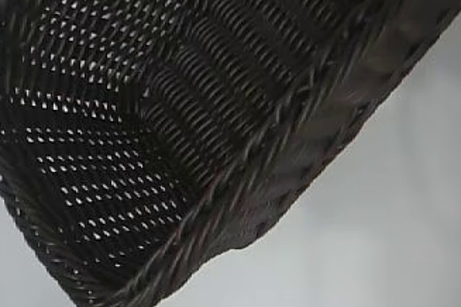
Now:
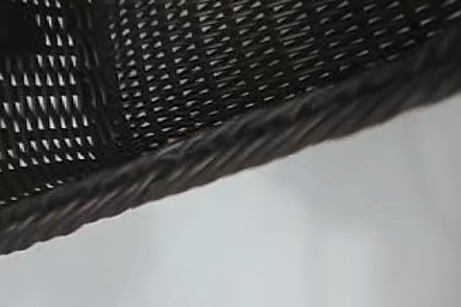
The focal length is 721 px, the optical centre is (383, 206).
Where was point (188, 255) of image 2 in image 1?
hidden
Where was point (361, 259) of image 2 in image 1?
[359, 261]
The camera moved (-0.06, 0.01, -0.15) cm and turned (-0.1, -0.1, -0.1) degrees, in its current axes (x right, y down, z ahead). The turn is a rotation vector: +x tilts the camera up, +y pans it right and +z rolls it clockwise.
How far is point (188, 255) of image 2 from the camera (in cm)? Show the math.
In image 1: hidden, so can't triangulate
Depth: about 42.0 cm
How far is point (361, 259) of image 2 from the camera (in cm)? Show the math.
In image 1: (359, 261)
Lens distortion: small
With the camera's turn undone = (359, 261) rotated by (0.1, 0.1, 0.1) degrees = (360, 260)
Parallax in x = 360 - 361 = -1 px, too small to triangulate
Depth: about 36.8 cm
